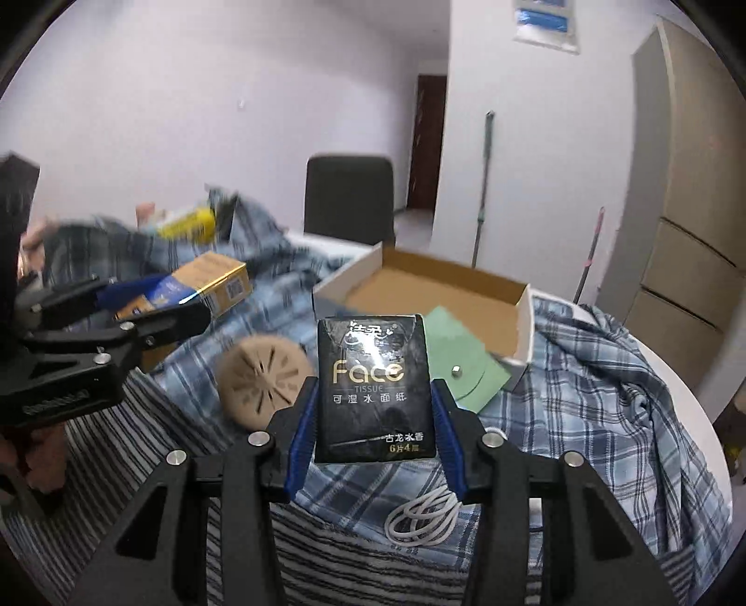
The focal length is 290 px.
closest to cam between the tan round perforated disc and the cardboard box at (390, 280)? Answer: The tan round perforated disc, I think.
Tell me the width of the black tissue pack in the real world. Answer: Maybe 44 millimetres.
